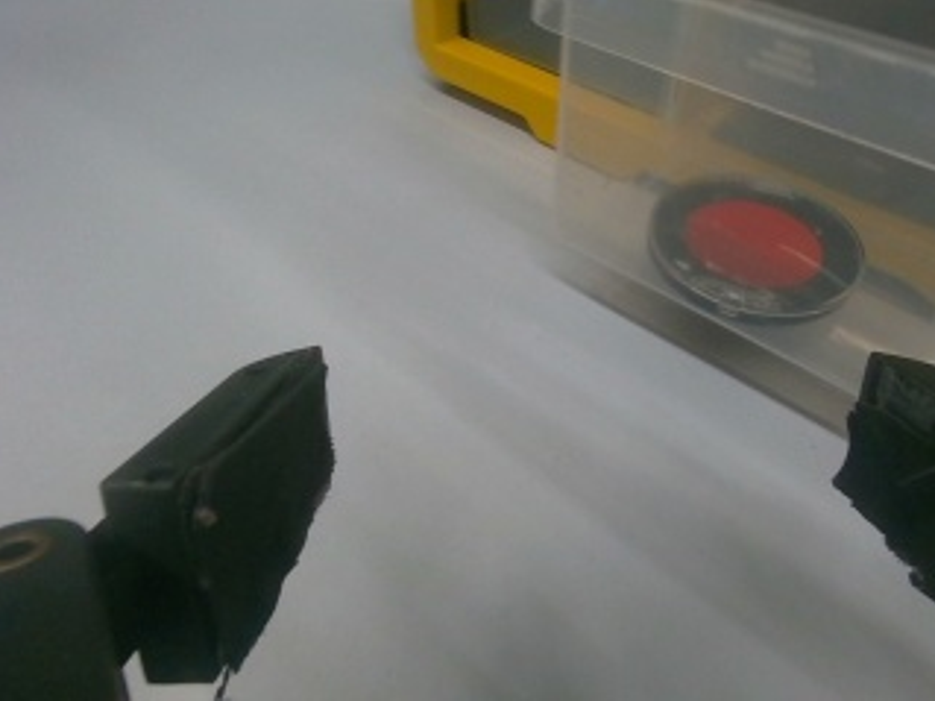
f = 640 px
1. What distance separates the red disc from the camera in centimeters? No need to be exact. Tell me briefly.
It's roughly 15 centimeters from the lens.
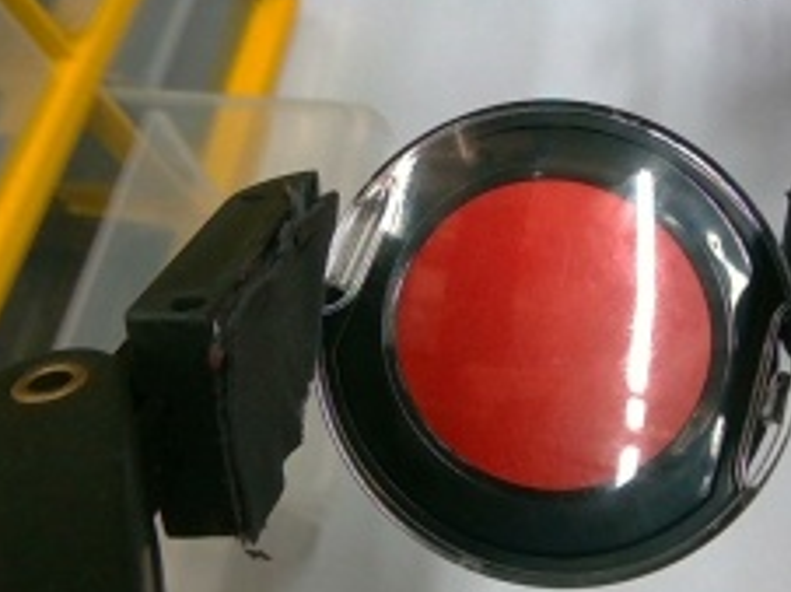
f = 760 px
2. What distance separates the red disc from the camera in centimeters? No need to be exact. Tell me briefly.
It's roughly 8 centimeters from the lens.
